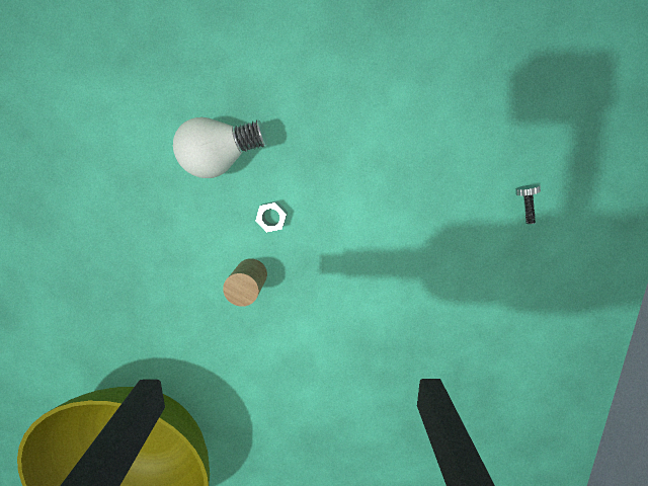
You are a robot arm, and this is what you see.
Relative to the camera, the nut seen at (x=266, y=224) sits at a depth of 232 mm.
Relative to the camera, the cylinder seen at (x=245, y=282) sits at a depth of 218 mm.
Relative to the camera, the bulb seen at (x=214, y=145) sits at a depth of 193 mm.
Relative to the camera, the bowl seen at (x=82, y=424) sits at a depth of 271 mm.
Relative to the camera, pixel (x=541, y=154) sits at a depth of 224 mm.
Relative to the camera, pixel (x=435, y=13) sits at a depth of 203 mm.
